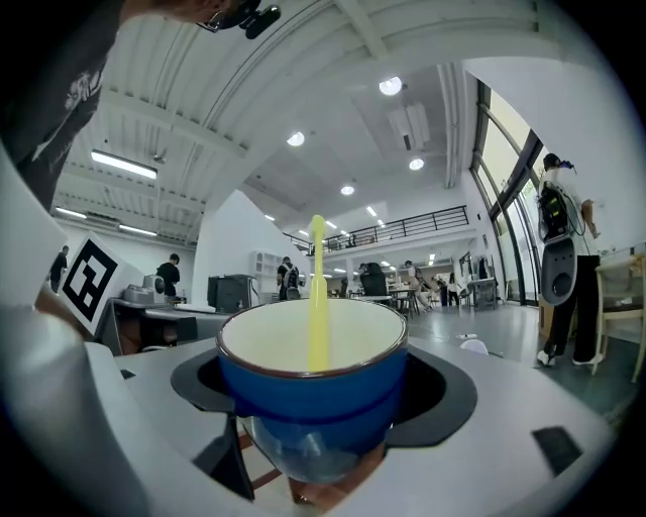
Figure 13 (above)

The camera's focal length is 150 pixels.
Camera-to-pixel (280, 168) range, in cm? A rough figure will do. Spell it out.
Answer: five hundred forty-three centimetres
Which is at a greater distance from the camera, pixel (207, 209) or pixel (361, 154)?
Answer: pixel (361, 154)
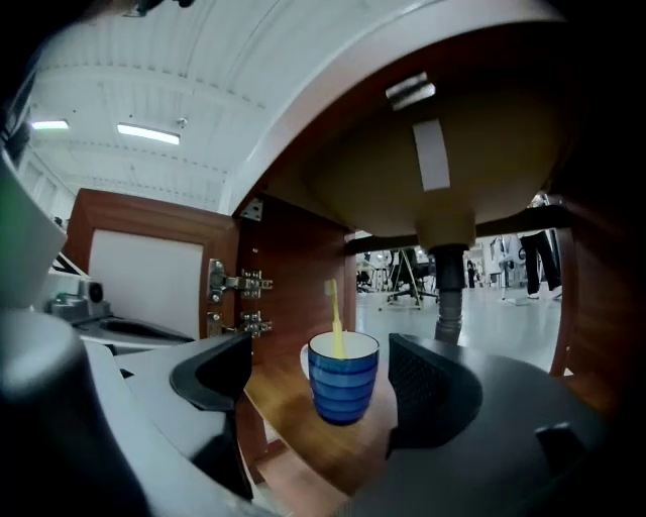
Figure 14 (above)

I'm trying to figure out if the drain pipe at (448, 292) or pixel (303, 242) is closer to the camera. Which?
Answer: the drain pipe at (448, 292)
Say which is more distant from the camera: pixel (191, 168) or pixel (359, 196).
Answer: pixel (191, 168)
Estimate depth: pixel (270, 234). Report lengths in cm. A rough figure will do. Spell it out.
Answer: twenty-nine centimetres
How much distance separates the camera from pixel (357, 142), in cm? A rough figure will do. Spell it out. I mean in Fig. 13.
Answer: four hundred thirty centimetres
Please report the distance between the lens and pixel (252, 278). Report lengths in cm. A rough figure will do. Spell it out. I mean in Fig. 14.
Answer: twenty-six centimetres
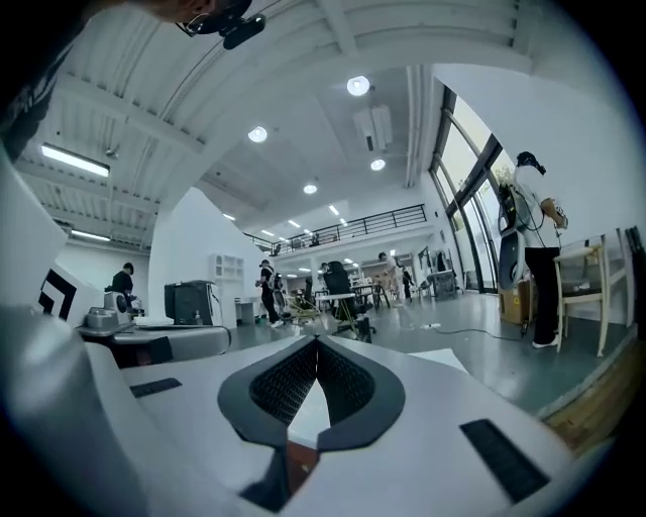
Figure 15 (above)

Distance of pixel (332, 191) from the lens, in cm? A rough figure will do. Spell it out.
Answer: six hundred sixty-four centimetres
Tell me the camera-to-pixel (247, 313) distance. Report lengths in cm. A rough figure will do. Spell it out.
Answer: three hundred eighty-five centimetres
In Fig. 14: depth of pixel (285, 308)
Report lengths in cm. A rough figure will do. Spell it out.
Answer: thirty centimetres
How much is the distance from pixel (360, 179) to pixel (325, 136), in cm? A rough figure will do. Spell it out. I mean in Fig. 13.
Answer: two hundred forty-seven centimetres
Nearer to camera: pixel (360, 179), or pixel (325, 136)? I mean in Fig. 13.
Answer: pixel (325, 136)
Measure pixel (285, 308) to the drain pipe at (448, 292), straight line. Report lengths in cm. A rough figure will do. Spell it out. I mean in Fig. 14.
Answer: twenty-eight centimetres
